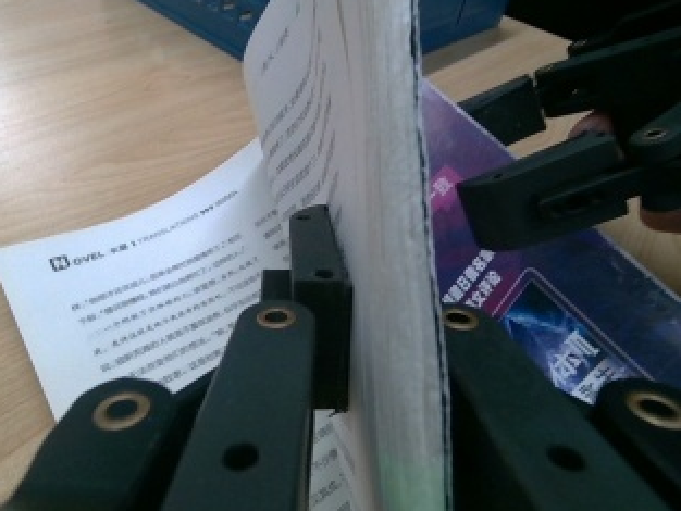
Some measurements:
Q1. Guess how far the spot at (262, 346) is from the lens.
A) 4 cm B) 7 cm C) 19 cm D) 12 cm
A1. B)

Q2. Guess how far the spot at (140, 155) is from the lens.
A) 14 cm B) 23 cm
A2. B)

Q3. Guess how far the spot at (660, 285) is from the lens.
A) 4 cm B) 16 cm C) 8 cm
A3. B)

